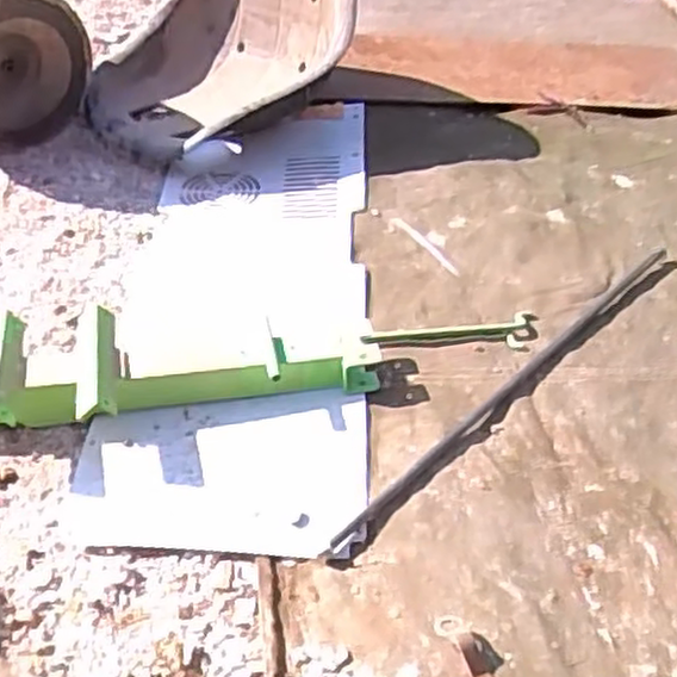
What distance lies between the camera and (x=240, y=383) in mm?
928

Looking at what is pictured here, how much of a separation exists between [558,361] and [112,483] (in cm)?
49.9

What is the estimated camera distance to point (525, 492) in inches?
33.43

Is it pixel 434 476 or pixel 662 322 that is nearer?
pixel 434 476

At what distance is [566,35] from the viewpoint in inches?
60.27

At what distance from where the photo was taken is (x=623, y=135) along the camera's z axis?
4.356 feet

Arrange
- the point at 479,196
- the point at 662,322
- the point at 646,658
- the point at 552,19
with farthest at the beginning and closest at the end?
the point at 552,19, the point at 479,196, the point at 662,322, the point at 646,658

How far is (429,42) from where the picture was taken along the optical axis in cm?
153.2

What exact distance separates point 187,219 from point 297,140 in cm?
23.2

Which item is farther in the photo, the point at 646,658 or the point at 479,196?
the point at 479,196

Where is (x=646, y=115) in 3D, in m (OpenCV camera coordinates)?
(0.474, -0.344, 1.363)

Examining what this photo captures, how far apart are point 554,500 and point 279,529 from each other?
0.27 m

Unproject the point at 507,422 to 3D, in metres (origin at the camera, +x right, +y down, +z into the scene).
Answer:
(0.176, 0.088, 0.909)

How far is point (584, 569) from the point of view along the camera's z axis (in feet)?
2.58

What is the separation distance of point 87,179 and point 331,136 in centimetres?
36.6

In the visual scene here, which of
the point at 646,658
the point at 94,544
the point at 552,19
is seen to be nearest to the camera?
the point at 646,658

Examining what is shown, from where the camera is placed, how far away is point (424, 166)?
125.5cm

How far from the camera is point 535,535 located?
0.81 meters

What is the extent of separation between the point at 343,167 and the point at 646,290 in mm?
448

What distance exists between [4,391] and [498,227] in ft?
2.13

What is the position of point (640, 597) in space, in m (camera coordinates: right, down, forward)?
(0.266, 0.228, 0.763)

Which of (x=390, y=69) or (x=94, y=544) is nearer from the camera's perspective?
(x=94, y=544)

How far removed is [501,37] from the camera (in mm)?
1535
